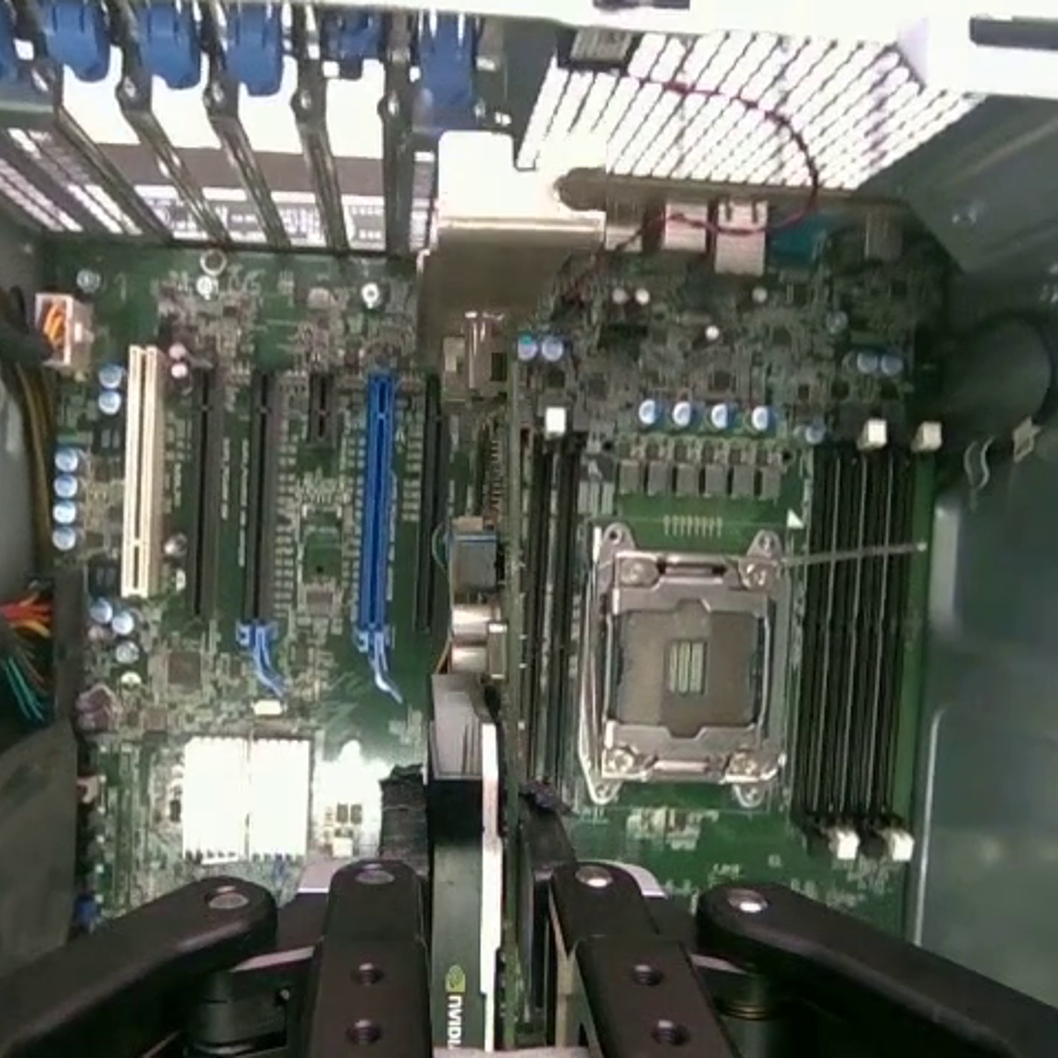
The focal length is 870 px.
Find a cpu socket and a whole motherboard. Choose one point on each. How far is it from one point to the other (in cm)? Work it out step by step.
Cpu socket: pixel (682, 671), depth ≈ 31.6 cm
Whole motherboard: pixel (613, 527), depth ≈ 31.5 cm
Offset across the image ≈ 5.8 cm
Depth offset = 31.6 − 31.5 = 0.1 cm
Distance = √(offset across the image² + depth offset²) = √(5.8² + 0.1²) = 5.8 cm
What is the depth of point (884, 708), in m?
0.317
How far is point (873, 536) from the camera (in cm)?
31.6
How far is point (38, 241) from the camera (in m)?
0.299
